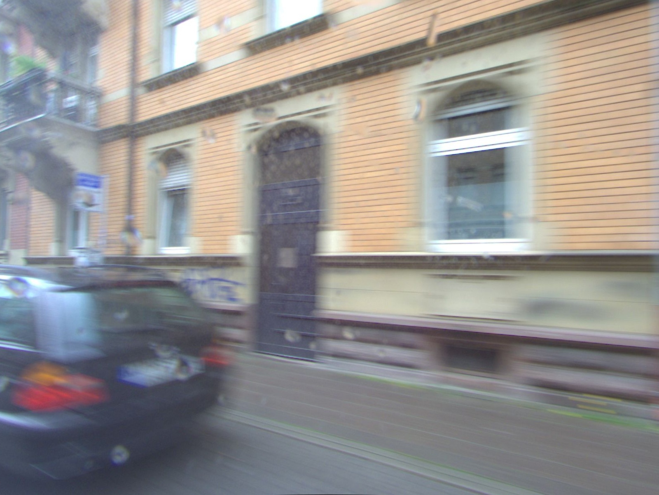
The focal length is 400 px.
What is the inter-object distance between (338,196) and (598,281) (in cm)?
327

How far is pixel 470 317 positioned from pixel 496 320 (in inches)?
11.3

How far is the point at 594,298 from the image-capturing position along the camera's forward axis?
4188 millimetres

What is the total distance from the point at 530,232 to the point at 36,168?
35.1ft

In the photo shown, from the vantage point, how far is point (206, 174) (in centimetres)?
733

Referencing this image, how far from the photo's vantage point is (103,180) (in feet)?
27.5

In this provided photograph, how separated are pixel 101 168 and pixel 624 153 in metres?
9.33

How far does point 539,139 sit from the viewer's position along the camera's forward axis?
4532 mm

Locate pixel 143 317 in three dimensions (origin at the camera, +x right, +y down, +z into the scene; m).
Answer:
(-1.63, 0.59, 3.51)

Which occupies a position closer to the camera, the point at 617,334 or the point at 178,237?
the point at 617,334

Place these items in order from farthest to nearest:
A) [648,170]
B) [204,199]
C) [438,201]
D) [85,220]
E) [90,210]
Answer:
[85,220], [90,210], [204,199], [438,201], [648,170]

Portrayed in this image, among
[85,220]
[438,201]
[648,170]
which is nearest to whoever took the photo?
[648,170]

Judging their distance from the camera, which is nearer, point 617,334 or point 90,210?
point 617,334

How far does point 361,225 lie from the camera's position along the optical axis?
562 cm

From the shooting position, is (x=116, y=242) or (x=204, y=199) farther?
(x=116, y=242)

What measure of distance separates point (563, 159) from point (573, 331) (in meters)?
1.77

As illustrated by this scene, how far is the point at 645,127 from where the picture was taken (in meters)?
4.05

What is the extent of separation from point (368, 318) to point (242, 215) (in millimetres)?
2854

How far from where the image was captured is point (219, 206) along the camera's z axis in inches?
281

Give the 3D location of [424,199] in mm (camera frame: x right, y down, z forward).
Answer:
(1218, -588, 5232)

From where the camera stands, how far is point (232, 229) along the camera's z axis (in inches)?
272

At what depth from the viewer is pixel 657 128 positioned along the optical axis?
4008 mm

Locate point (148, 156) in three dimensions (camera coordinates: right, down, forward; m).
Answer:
(-3.70, -1.79, 8.26)
